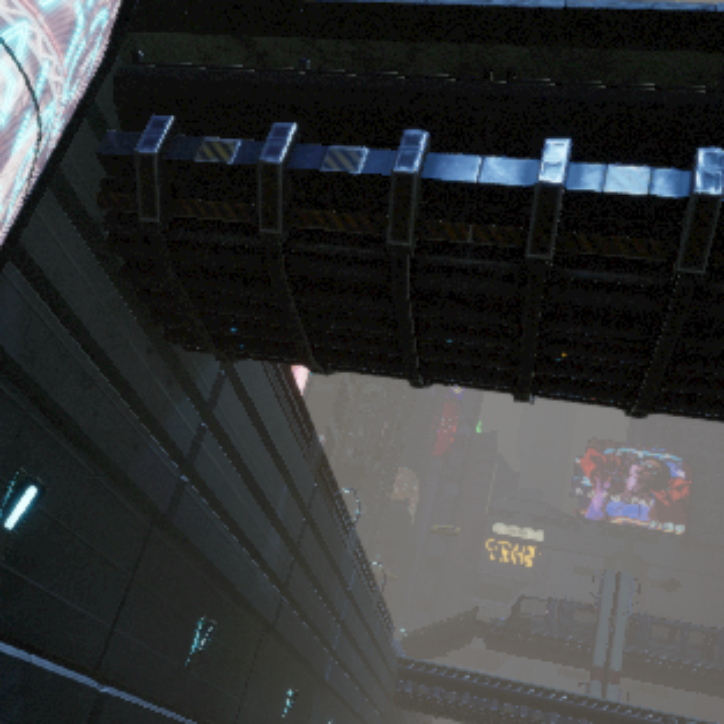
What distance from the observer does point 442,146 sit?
7840 millimetres

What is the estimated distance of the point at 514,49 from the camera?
7743mm

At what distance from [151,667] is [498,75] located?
9.11 meters

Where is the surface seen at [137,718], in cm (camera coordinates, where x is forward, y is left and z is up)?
(997, 326, -515)

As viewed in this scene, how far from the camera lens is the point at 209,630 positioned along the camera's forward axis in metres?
12.2

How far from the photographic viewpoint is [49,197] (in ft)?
25.4

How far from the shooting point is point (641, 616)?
5551 centimetres

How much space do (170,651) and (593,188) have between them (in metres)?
9.03

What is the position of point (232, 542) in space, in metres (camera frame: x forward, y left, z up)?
(12.72, 2.28, -3.22)

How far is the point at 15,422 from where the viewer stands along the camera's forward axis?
25.1 feet

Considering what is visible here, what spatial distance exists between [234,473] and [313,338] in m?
4.44

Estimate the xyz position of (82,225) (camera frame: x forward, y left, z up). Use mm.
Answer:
(8393, 2971, 1357)

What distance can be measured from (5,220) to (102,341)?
2283 millimetres

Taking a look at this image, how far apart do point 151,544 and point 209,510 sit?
142 centimetres

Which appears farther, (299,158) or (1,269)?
(299,158)

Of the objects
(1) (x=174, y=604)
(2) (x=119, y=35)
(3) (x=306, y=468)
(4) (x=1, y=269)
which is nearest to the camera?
(4) (x=1, y=269)

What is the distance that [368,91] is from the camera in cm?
788

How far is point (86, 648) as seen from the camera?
9.05 metres

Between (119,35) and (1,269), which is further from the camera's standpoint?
(119,35)

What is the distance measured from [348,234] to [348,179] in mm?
518

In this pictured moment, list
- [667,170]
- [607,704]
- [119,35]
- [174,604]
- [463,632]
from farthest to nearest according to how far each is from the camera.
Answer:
1. [463,632]
2. [607,704]
3. [174,604]
4. [119,35]
5. [667,170]

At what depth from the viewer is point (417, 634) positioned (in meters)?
57.7
